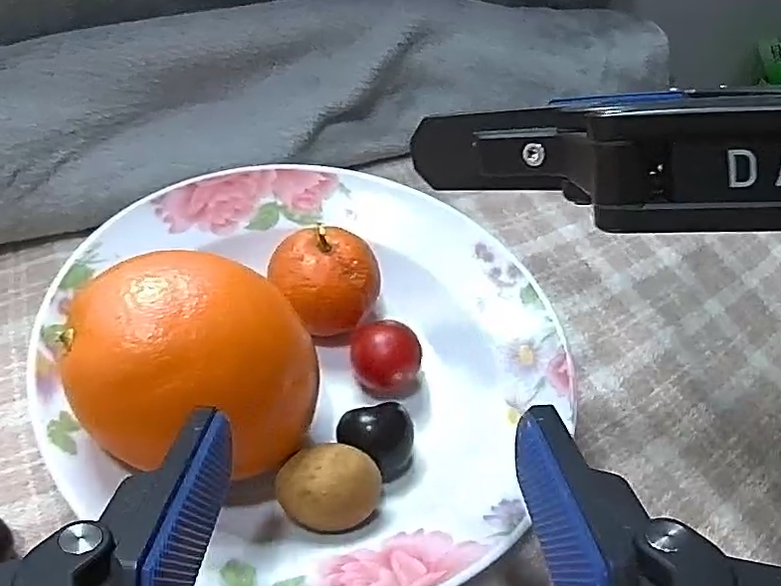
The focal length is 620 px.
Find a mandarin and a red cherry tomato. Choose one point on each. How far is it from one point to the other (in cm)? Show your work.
Mandarin: pixel (323, 279), depth ≈ 21.1 cm
Red cherry tomato: pixel (386, 354), depth ≈ 20.3 cm
Difference across the image ≈ 3.3 cm
Depth difference = 21.1 - 20.3 = 0.8 cm
Straight-line distance = √(difference across the image² + depth difference²) = √(3.3² + 0.8²) = 3.4 cm
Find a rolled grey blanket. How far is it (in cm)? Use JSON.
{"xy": [148, 96], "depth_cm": 25.6}
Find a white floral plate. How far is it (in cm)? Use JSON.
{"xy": [467, 255], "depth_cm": 24.1}
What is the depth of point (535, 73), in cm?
34.5
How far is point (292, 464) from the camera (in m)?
0.164
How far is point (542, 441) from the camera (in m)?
0.100
